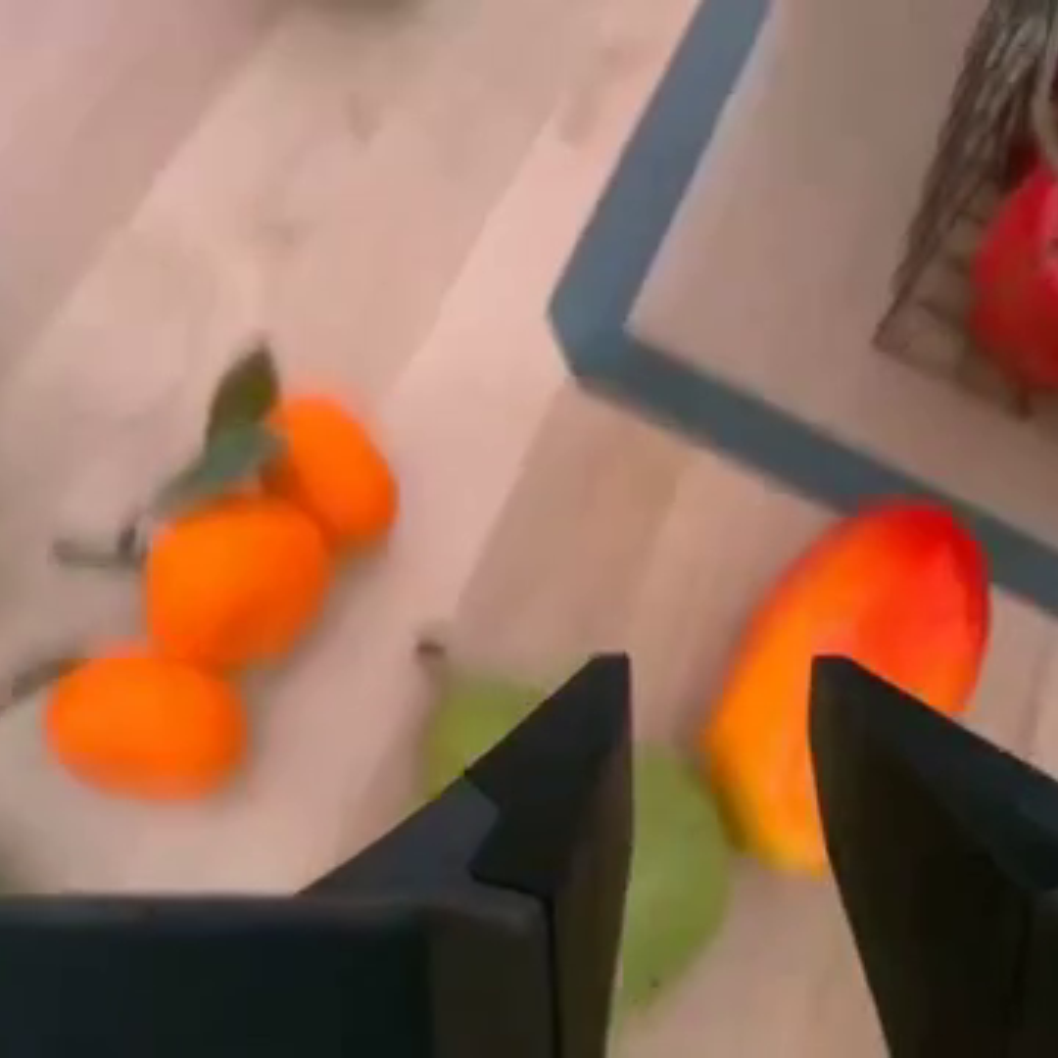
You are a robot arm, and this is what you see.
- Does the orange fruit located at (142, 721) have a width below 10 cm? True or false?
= true
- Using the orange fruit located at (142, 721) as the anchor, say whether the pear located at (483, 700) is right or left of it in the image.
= right
